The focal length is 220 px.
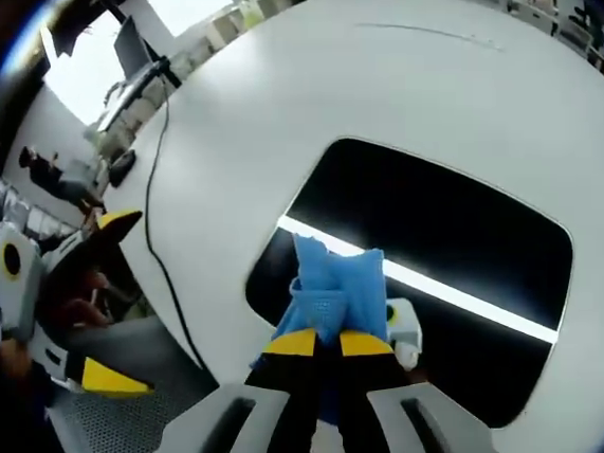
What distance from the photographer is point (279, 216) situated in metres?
0.18

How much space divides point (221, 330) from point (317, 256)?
4.45 inches

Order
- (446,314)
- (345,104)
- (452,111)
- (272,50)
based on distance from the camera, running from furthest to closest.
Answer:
(272,50), (345,104), (452,111), (446,314)

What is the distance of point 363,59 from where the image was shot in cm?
23.9

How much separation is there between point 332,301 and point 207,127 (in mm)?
306

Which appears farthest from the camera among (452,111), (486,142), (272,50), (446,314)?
(272,50)

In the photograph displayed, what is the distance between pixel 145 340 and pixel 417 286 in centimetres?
24.1

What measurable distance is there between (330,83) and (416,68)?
11.5 centimetres

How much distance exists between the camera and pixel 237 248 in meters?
0.18

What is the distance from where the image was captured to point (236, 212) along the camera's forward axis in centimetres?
20.1

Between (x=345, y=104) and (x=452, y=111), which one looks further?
(x=345, y=104)

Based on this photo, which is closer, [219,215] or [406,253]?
[406,253]

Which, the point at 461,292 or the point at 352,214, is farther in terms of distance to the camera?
the point at 352,214

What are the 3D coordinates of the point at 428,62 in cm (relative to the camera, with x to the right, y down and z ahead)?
(16.4, -22.1, 20.2)

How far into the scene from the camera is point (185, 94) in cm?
42.1

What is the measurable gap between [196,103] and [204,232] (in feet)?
1.04

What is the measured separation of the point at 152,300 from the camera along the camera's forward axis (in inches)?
7.92

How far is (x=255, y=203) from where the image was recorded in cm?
19.6

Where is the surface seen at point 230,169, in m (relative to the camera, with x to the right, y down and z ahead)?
(-0.078, -0.061, 0.228)

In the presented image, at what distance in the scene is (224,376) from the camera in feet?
0.47

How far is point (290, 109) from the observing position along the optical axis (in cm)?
23.5

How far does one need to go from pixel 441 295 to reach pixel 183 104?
54.8 cm

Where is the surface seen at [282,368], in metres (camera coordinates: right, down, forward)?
(-0.008, 0.053, 0.071)
